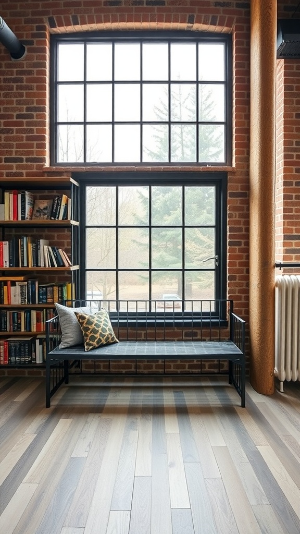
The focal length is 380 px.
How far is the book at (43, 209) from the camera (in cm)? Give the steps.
Edge pixels: (42, 199), (42, 220)
Actual size ≈ 19.4 cm
Size in the image = 220 - 199 = 21 px
Depth = focal length · actual size / size in the image = 380 · 19.4 / 21 = 351.0 cm
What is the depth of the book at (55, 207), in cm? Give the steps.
Edge pixels: (58, 195), (53, 220)
Actual size ≈ 22.9 cm
Size in the image = √((58 - 53)² + (220 - 195)²) = 25 px
Depth = focal length · actual size / size in the image = 380 · 22.9 / 25 = 348.1 cm
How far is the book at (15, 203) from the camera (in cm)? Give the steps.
Edge pixels: (15, 190), (15, 220)
Actual size ≈ 27.4 cm
Size in the image = 220 - 190 = 30 px
Depth = focal length · actual size / size in the image = 380 · 27.4 / 30 = 347.1 cm
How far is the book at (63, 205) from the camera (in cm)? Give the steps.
Edge pixels: (65, 195), (60, 220)
Actual size ≈ 23.8 cm
Size in the image = √((65 - 60)² + (220 - 195)²) = 25 px
Depth = focal length · actual size / size in the image = 380 · 23.8 / 25 = 361.8 cm
